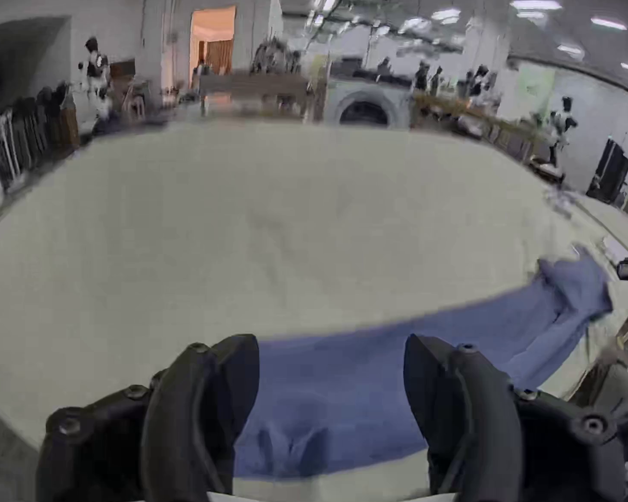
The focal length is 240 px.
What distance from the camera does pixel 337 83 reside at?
4.180ft

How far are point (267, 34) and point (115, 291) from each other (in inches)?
257.55

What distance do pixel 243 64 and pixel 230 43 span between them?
0.697 m

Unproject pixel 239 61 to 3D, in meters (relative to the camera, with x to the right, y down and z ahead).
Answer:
(-1.894, -4.508, 4.539)

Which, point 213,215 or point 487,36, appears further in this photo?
point 487,36

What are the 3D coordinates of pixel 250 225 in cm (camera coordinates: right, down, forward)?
(-10.1, -4.0, 38.0)

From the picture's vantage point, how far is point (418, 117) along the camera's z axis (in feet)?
4.984

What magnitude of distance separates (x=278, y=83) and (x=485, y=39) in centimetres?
668.1

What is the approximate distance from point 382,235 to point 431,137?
0.968 meters

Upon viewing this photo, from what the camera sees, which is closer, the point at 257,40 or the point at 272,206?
the point at 272,206

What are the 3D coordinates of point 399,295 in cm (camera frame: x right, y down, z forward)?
(11.1, 6.0, 30.4)

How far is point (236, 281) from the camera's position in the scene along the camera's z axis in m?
0.297

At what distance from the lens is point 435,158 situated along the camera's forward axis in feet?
2.499

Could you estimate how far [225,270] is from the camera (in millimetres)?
308

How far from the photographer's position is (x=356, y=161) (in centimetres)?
63.3

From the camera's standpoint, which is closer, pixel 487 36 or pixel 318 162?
pixel 318 162

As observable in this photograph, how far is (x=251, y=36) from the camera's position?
13.663 ft

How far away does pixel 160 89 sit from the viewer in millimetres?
4023

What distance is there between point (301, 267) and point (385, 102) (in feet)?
5.023

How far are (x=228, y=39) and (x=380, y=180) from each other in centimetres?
647.3

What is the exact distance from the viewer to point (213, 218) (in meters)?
0.380

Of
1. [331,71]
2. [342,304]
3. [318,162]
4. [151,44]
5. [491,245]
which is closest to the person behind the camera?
[342,304]

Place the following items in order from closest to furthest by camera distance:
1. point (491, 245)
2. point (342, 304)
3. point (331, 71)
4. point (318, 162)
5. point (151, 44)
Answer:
point (342, 304)
point (491, 245)
point (318, 162)
point (331, 71)
point (151, 44)
